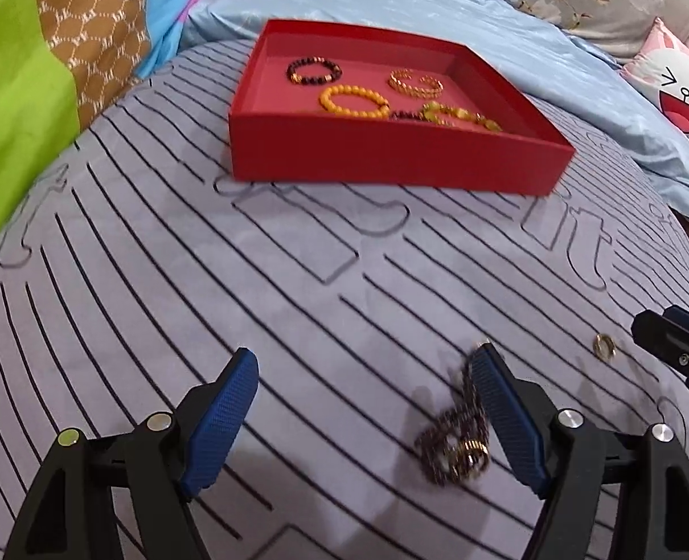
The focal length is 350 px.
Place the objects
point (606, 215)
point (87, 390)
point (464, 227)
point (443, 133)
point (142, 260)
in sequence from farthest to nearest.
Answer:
point (606, 215)
point (464, 227)
point (443, 133)
point (142, 260)
point (87, 390)

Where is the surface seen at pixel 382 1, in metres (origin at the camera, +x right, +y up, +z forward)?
(0.064, 0.513, 0.496)

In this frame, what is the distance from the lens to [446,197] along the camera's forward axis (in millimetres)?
224

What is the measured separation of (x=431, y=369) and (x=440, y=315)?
0.030m

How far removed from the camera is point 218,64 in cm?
31.6

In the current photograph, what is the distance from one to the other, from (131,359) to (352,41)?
1.245 ft

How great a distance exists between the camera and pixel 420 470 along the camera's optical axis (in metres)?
0.128

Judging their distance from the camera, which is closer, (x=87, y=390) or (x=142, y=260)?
(x=87, y=390)

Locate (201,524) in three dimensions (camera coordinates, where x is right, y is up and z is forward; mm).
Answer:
(-56, -94, 102)

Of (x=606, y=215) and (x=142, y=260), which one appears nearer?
(x=142, y=260)

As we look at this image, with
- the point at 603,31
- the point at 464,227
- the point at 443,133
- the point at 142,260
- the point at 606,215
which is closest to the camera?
the point at 142,260

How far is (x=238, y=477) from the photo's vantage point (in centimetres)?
11.7

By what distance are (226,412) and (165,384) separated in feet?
0.206

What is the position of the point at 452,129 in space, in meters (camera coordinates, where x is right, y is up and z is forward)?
(0.064, 0.089, 0.186)

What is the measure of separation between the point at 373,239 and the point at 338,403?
0.306ft

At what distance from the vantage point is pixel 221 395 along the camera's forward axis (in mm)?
88

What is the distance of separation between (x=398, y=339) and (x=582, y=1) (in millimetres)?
1372

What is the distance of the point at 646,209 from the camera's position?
282 mm

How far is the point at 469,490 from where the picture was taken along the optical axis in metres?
0.123

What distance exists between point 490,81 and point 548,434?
354mm

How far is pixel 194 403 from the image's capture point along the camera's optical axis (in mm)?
83

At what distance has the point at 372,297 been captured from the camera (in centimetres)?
17.4
